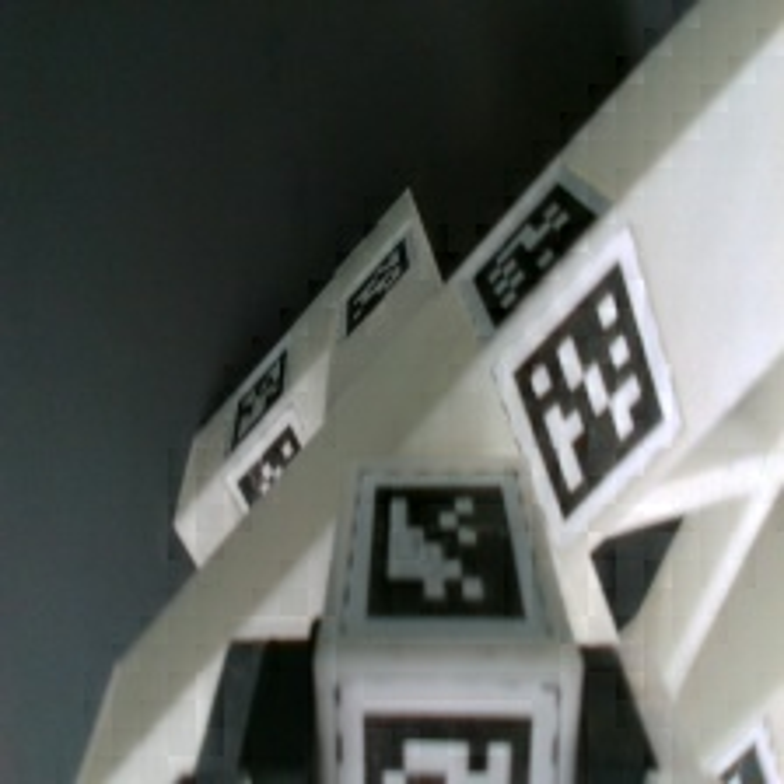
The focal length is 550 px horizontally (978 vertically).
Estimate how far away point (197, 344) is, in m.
0.192
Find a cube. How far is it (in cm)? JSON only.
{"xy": [446, 652], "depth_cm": 6.2}
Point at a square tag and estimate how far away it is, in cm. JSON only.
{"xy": [372, 292], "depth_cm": 15.3}
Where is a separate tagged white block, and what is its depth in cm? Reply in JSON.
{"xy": [586, 390], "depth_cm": 9.4}
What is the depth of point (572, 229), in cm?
9.5
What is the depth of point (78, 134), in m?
0.176
